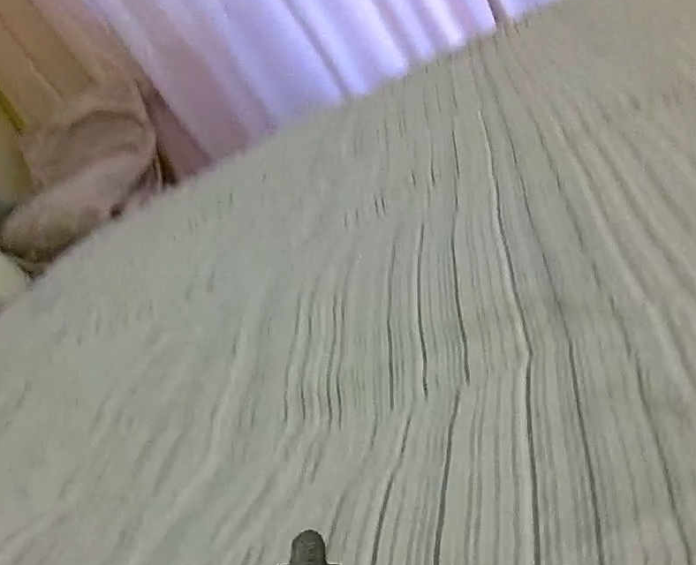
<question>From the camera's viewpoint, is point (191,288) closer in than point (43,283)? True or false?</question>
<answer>True</answer>
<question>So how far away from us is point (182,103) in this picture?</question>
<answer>The camera is 1.86 meters from point (182,103).</answer>
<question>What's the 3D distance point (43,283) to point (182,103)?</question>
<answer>Just about 0.78 meters.</answer>
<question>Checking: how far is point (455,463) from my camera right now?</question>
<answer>Point (455,463) sits about 0.24 meters away.</answer>
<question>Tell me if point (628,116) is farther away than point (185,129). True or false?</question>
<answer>False</answer>
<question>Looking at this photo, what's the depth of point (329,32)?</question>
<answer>Point (329,32) sits about 1.73 meters away.</answer>
